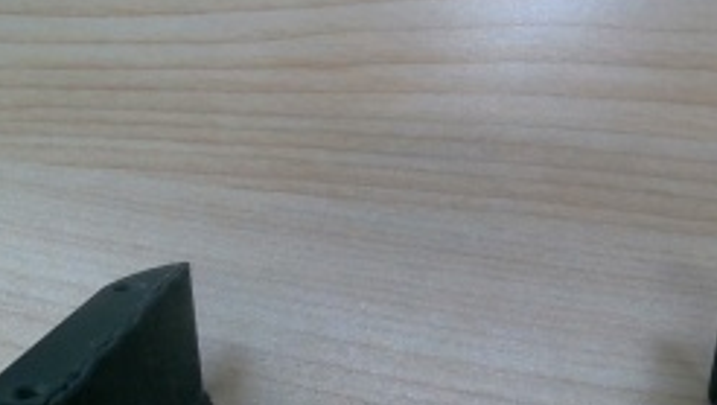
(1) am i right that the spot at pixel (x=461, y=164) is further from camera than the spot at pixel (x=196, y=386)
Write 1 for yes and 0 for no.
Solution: 1
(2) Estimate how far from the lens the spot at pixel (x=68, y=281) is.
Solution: 115 mm
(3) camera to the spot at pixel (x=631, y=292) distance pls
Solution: 106 mm
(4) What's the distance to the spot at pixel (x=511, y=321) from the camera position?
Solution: 105 mm
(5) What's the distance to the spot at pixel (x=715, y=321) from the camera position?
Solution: 103 mm
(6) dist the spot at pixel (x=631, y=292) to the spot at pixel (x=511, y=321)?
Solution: 22 mm
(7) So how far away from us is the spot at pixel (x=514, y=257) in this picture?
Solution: 112 mm
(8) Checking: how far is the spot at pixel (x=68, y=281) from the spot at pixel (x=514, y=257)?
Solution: 79 mm
